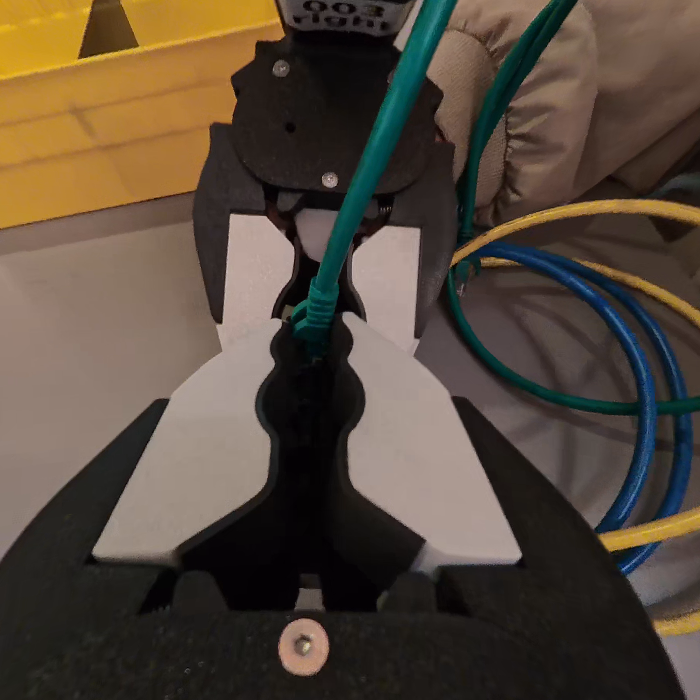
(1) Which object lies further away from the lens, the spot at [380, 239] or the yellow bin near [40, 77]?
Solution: The yellow bin near [40, 77]
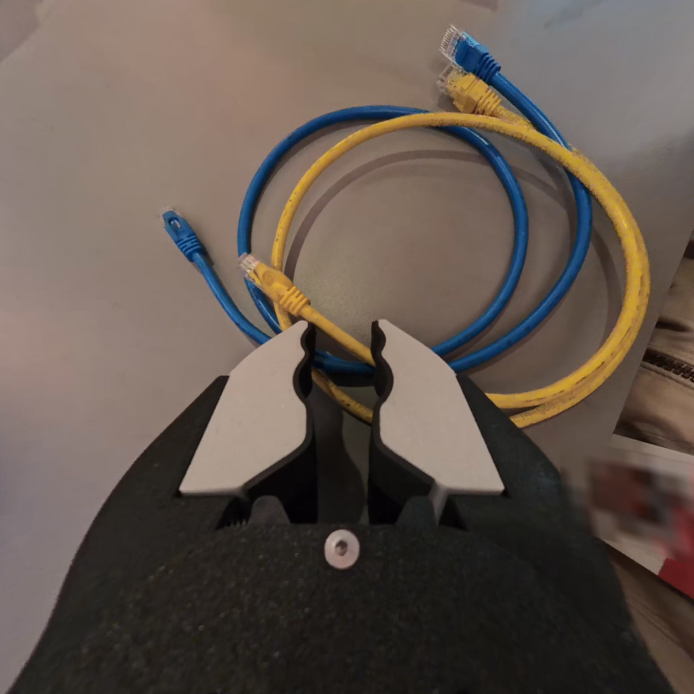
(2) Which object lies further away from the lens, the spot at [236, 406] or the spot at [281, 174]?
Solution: The spot at [281, 174]
